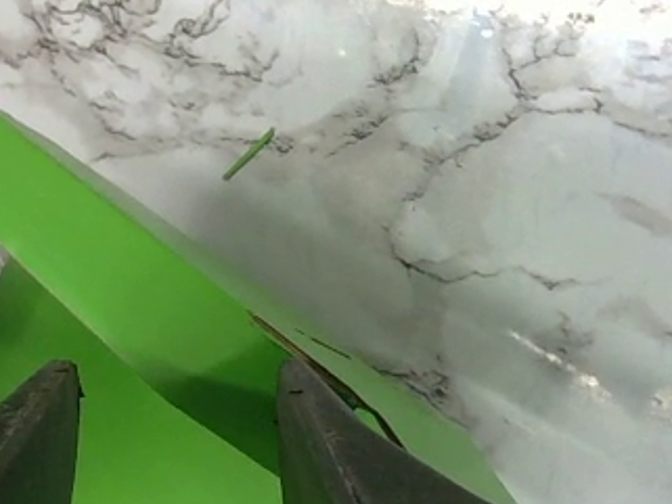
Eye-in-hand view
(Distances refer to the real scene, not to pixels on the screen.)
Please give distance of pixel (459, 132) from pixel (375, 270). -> Estimated: 51 millimeters.
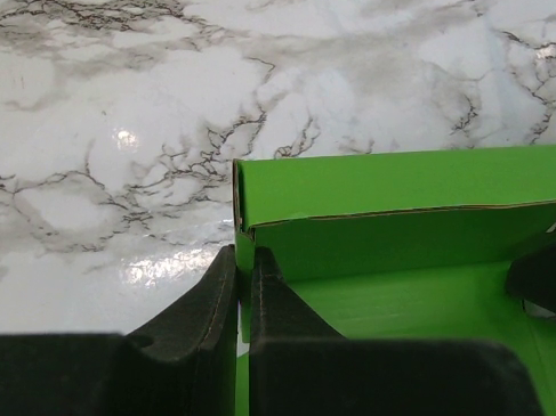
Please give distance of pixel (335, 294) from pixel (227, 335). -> Estimated: 115 millimeters.
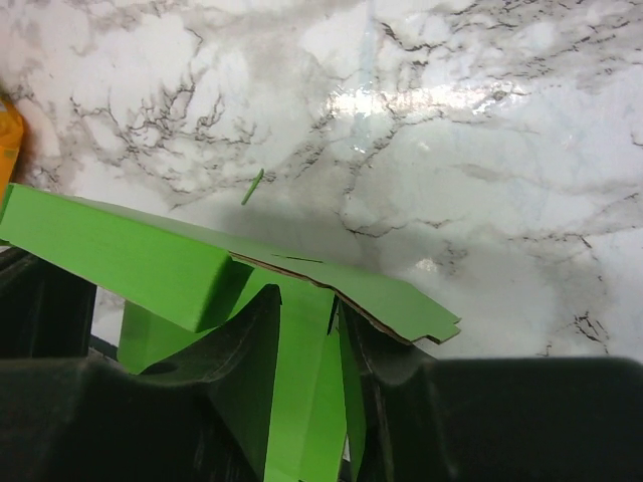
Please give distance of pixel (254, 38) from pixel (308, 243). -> Estimated: 117 millimeters.
